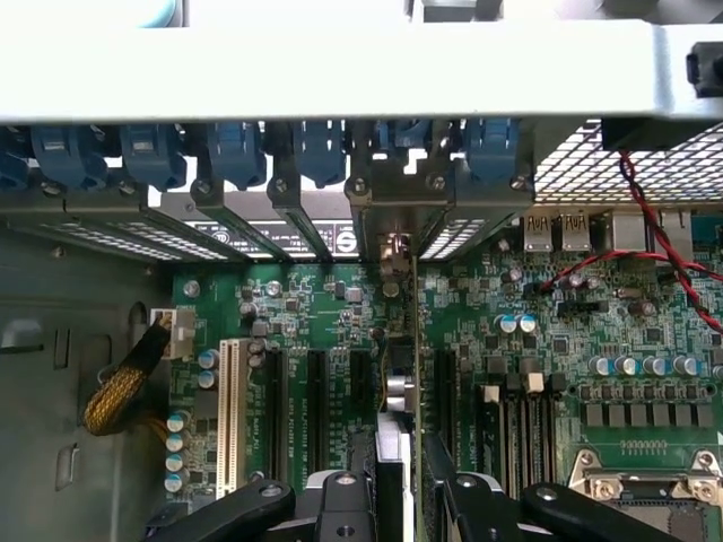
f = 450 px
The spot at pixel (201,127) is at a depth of 11.0 centimetres.
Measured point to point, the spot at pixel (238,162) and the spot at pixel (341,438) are 15.4 centimetres apart.
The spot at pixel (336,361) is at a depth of 21.9 centimetres.
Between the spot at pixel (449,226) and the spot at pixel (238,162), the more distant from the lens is the spot at pixel (449,226).
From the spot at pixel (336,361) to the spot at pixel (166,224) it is 11.2 centimetres.
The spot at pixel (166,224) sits 13.6 centimetres from the camera.
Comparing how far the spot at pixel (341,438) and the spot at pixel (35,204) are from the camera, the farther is the spot at pixel (341,438).
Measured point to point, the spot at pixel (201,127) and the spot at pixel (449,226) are 7.5 centimetres apart.
